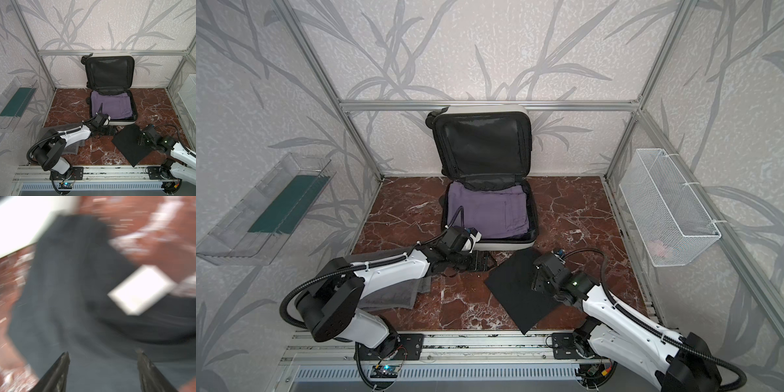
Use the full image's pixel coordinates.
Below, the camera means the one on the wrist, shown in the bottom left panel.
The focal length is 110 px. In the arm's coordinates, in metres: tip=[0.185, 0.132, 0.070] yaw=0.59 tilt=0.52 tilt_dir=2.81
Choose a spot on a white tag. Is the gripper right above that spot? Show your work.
White tag: pixel (140, 291)
Going straight down, the gripper lands at: (115, 330)
Gap right in the picture ≈ 0.031 m
Gap up in the picture ≈ 0.052 m
Picture right, in the arm's axes = (cos(yaw), sin(yaw)) = (cos(0.59), sin(0.59)) = (0.831, 0.556)
Picture up, in the arm's axes = (-sin(yaw), cos(yaw)) = (-0.556, 0.831)
Move = gap right × picture right + gap up × picture up = 0.031 × (0.831, 0.556) + 0.052 × (-0.556, 0.831) = (-0.003, 0.060) m
Goal = tip + move = (0.185, 0.132) + (-0.003, 0.060) = (0.182, 0.192) m
Distance to move = √((-0.003)² + 0.060²) = 0.060 m
Lined up (within 0.02 m)? 0.060 ≥ 0.02, so no
